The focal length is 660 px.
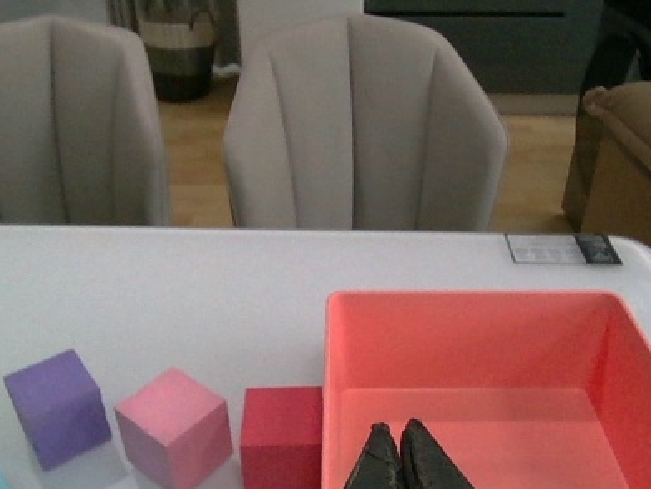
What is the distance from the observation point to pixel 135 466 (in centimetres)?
52.8

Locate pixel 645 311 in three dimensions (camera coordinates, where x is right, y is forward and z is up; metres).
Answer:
(0.361, 0.730, -0.076)

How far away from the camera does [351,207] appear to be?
1142 mm

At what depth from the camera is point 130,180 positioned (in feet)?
3.756

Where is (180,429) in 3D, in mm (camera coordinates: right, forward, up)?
(-108, 485, -138)

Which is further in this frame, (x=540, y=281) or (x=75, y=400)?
(x=540, y=281)

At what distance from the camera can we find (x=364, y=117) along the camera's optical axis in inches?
43.07

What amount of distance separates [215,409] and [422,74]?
2.423 ft

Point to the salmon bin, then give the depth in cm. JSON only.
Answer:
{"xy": [610, 386], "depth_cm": 55.1}

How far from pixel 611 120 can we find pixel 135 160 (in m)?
1.117

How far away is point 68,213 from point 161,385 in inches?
32.72

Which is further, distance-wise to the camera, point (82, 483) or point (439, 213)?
point (439, 213)

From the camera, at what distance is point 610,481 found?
0.512 meters

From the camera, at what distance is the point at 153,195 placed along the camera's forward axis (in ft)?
3.722

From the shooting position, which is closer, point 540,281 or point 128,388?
point 128,388

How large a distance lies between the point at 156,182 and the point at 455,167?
500 mm

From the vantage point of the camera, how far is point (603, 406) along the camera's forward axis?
0.563 metres

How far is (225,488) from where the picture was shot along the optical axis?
0.511 meters
